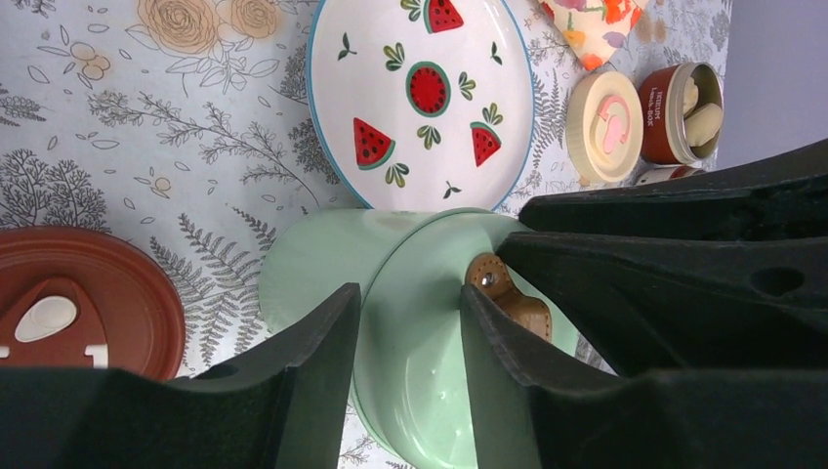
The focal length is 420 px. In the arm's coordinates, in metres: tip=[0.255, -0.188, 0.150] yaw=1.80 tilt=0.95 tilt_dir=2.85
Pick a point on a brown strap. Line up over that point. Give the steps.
Brown strap: at (508, 298)
Where the gripper would land: (409, 291)
Error right in the image ≈ 0.031 m
Error up in the image ≈ -0.003 m
Image right, in the arm's axes = (cos(yaw), sin(yaw)) = (cos(1.80), sin(1.80)) = (-0.227, 0.974)
Image up, in the arm's axes = (-sin(yaw), cos(yaw)) = (-0.974, -0.227)
Move = error right · image right + error up · image up = 0.031 · (-0.227, 0.974) + (-0.003) · (-0.974, -0.227) = (-0.004, 0.031) m
New position = tip + move = (0.255, -0.188) + (-0.004, 0.031) = (0.251, -0.157) m
Distance to move = √((-0.004)² + 0.031²) = 0.031 m
Lined up to begin with (within 0.02 m)? 0.031 ≥ 0.02, so no
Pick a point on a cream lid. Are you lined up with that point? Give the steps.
Cream lid: at (605, 127)
Where the gripper would land: (409, 291)
Error right in the image ≈ 0.333 m
Error up in the image ≈ 0.108 m
Image right, in the arm's axes = (cos(yaw), sin(yaw)) = (cos(1.80), sin(1.80)) = (-0.227, 0.974)
Image up, in the arm's axes = (-sin(yaw), cos(yaw)) = (-0.974, -0.227)
Move = error right · image right + error up · image up = 0.333 · (-0.227, 0.974) + 0.108 · (-0.974, -0.227) = (-0.181, 0.300) m
New position = tip + move = (0.255, -0.188) + (-0.181, 0.300) = (0.074, 0.112) m
Distance to move = √((-0.181)² + 0.300²) = 0.350 m
Lined up (within 0.02 m)? 0.350 ≥ 0.02, so no
